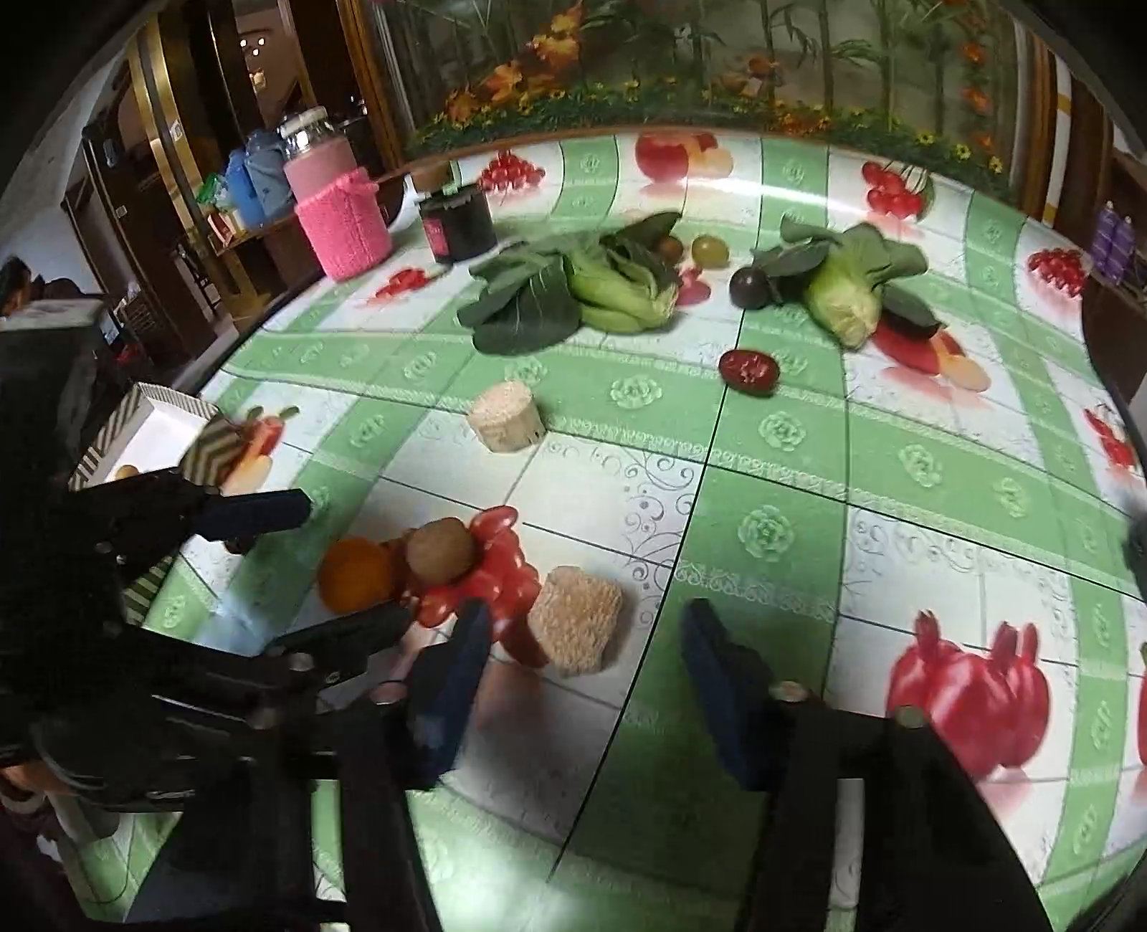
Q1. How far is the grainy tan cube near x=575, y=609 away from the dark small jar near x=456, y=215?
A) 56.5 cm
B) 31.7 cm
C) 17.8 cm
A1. B

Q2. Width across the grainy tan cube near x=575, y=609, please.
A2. 2.4 cm.

